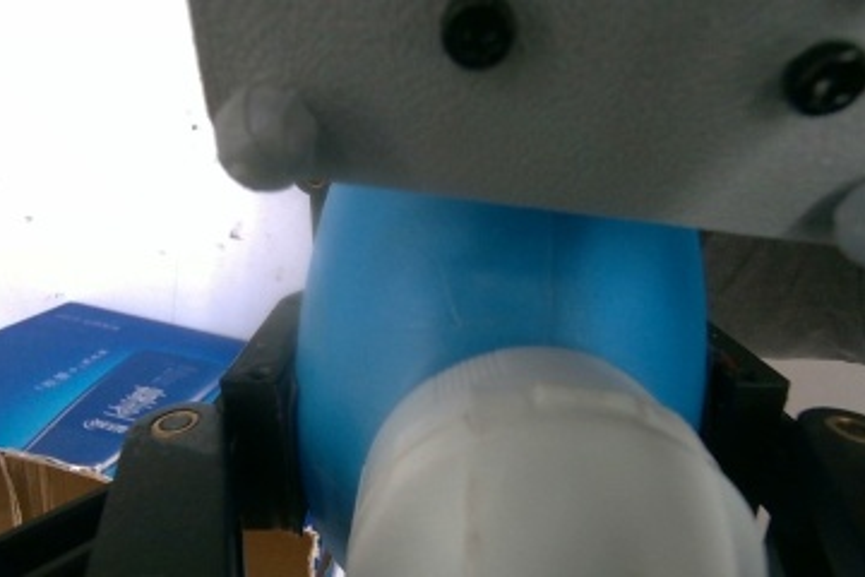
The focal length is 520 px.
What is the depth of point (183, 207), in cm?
36.6
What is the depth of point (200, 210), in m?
0.37
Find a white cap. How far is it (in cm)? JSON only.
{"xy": [551, 479], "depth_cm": 5.2}
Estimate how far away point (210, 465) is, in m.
0.07
